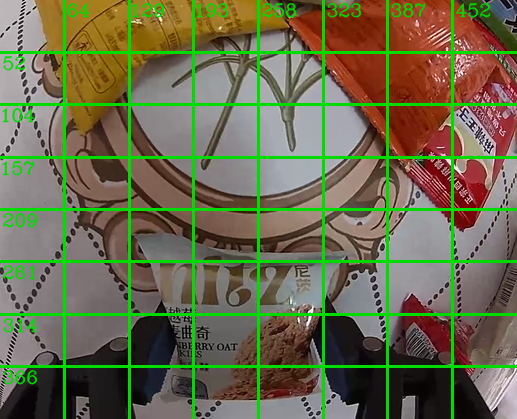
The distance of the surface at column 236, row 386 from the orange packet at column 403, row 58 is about 157 mm.
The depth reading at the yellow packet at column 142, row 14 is 79 mm.
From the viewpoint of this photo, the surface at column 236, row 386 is 83 mm away.
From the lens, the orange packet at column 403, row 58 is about 96 mm away.
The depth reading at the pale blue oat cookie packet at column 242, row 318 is 85 mm.
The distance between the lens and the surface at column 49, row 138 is 94 mm.
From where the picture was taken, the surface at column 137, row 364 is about 62 mm away.
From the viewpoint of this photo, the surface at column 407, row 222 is 120 mm away.
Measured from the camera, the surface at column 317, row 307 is 89 mm away.
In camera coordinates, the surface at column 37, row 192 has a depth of 94 mm.
